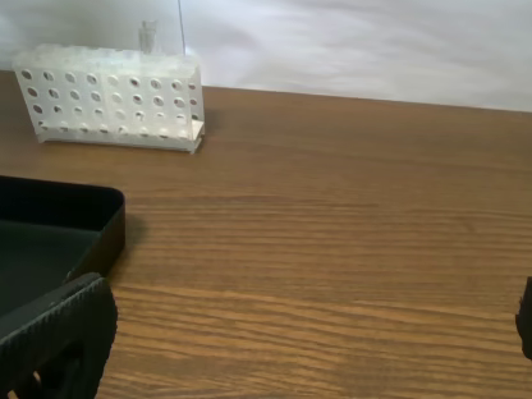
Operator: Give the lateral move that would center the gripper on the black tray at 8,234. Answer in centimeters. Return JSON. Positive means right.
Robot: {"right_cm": -25.5}
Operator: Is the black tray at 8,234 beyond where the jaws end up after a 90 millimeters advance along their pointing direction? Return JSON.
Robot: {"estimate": true}
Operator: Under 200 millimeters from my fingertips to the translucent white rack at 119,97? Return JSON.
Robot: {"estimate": false}
